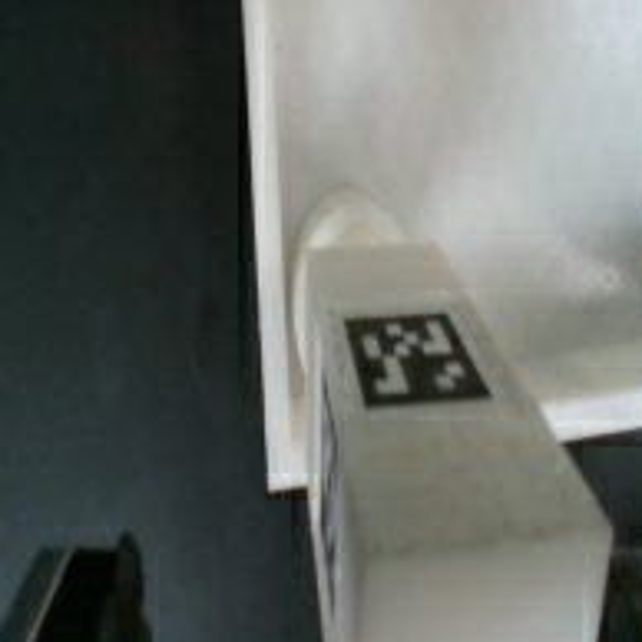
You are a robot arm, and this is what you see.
(1) Can you measure the point at (524, 100) to the point at (514, 253) in meters? A rough figure will do. Leave out the unit.
Solution: 0.03
(2) Depth order question: does the point at (623, 269) come after the point at (544, 468) going away from the camera? Write 1 for yes and 0 for no.
Solution: 1
(3) Guess how far the point at (524, 100) is from the lens. (in meters) A rough figure will do. Leave out the unit.
Solution: 0.16
(4) How much distance separates the camera from the point at (617, 276) in meters? A rough figure will do. Leave out the unit.
Solution: 0.17
(5) Depth of the point at (1, 246) from the viewer in meters? A rough figure will do. Leave out the unit.
Solution: 0.15
(6) Camera distance of the point at (514, 253) in meters? A rough figure will do. Leave out the unit.
Solution: 0.16
(7) depth of the point at (610, 355)
(in meters) A rough figure will do. Leave out the unit.
Solution: 0.17
